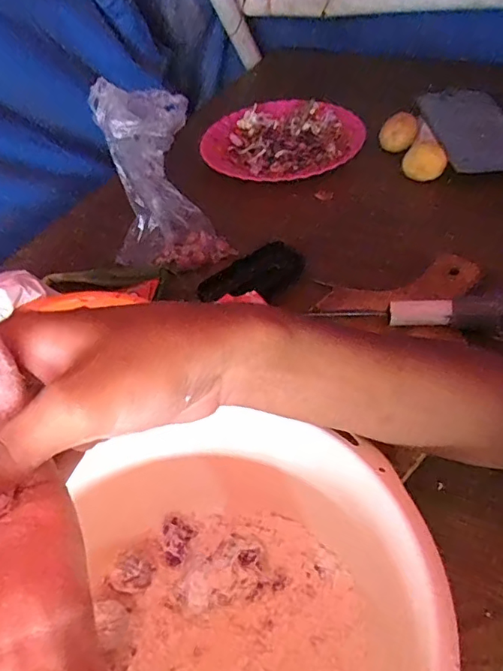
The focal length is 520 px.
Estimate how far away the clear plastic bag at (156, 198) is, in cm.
51.6
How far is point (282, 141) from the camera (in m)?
0.703
